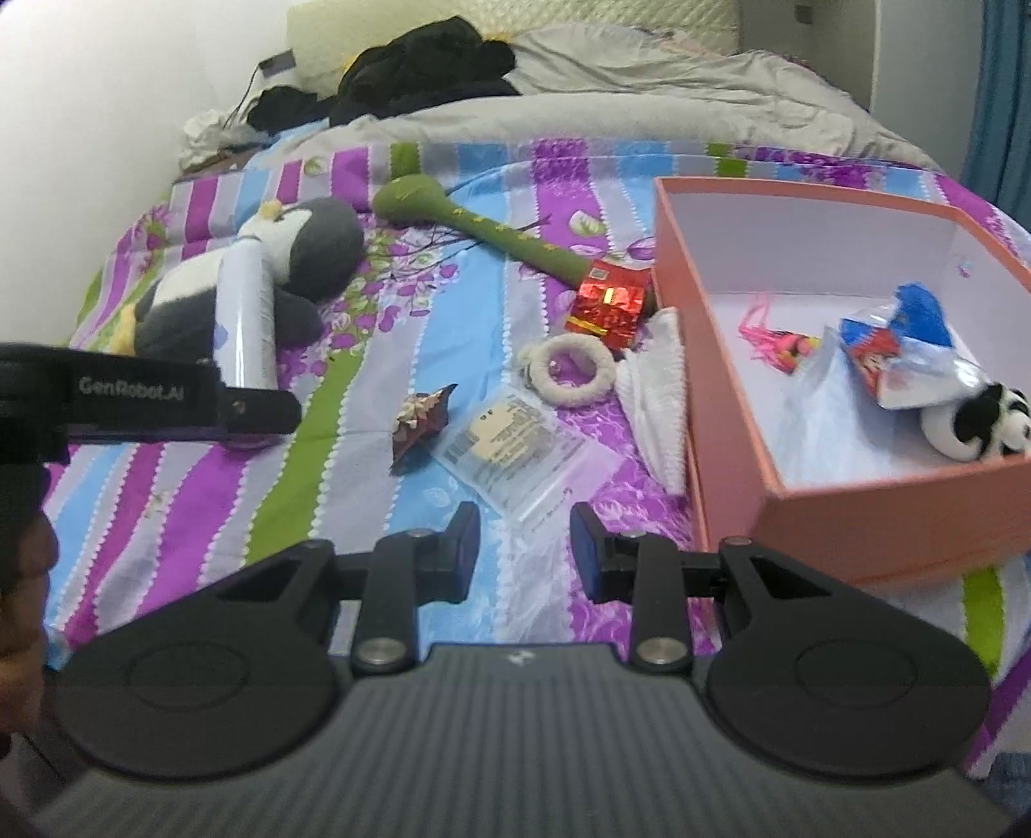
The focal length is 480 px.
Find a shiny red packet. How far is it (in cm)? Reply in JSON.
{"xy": [610, 298], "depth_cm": 40.3}
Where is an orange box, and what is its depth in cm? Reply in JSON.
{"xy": [832, 251], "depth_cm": 36.7}
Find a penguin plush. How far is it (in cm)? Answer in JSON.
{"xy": [313, 242], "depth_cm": 45.5}
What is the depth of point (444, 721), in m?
0.048
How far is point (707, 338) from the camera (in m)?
0.215
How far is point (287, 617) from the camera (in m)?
0.064
